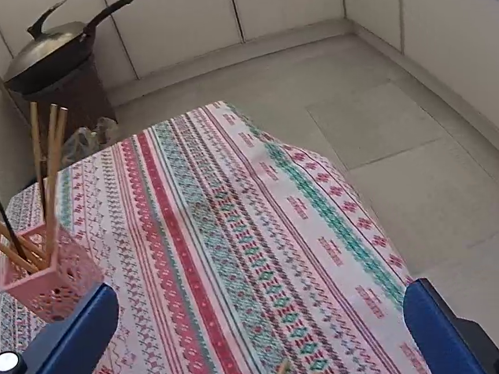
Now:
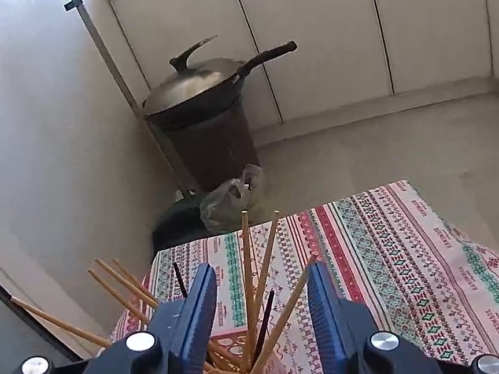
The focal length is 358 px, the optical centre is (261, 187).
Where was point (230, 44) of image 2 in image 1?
[85, 9]
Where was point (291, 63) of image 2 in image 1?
[143, 23]
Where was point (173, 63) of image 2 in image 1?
[30, 31]
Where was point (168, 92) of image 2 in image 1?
[24, 57]
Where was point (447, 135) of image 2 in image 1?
[297, 74]
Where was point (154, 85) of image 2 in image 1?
[15, 53]
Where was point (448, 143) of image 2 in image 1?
[298, 81]
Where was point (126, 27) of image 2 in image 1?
out of view
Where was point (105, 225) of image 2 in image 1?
out of view
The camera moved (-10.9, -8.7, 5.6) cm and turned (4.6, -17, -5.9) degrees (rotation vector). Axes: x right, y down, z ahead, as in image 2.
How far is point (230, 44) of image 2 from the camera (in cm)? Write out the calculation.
Same point in image 1: (85, 9)
Lens distortion: too large to triangulate
Depth ≈ 106.3 cm
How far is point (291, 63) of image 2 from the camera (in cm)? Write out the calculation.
Same point in image 1: (143, 23)
Lens distortion: too large to triangulate
Depth ≈ 109.9 cm
